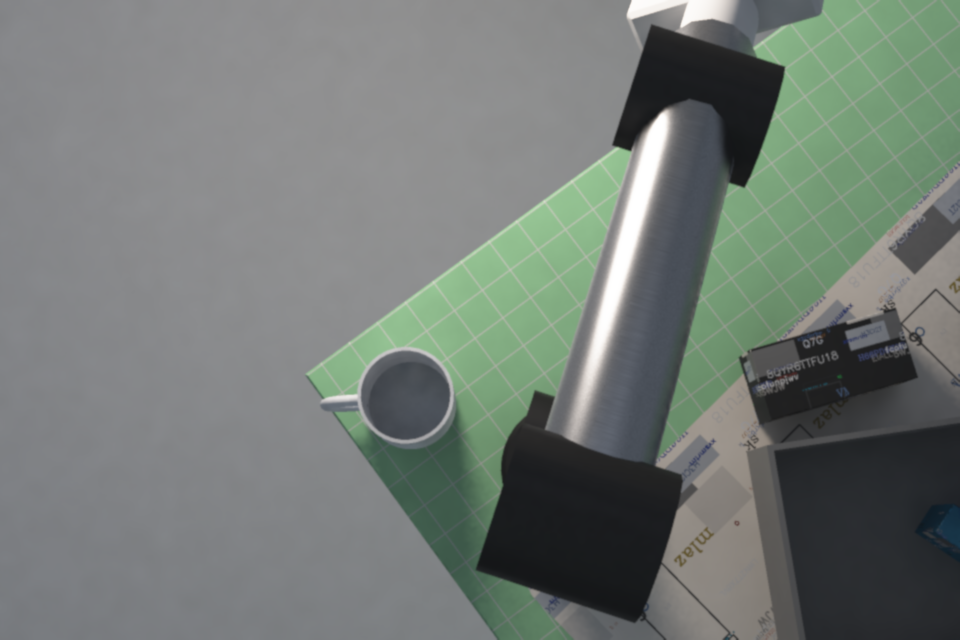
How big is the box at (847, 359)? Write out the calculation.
Actual span ≈ 14.5 cm
Opposite edges: (748, 388), (906, 343)
Span in pixels = sqrt((906 - 748)^2 + (388 - 343)^2) = 164 px
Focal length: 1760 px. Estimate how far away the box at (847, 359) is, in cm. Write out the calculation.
Distance from the camera = focal length * actual span / span in pixels = 1760 * 14.5 / 164 = 155.6 cm
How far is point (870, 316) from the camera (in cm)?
156.5
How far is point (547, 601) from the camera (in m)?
1.610
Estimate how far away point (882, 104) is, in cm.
166.3
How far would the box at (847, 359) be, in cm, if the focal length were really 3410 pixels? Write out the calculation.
Distance from the camera = focal length * actual span / span in pixels = 3410 * 14.5 / 164 = 301.5 cm
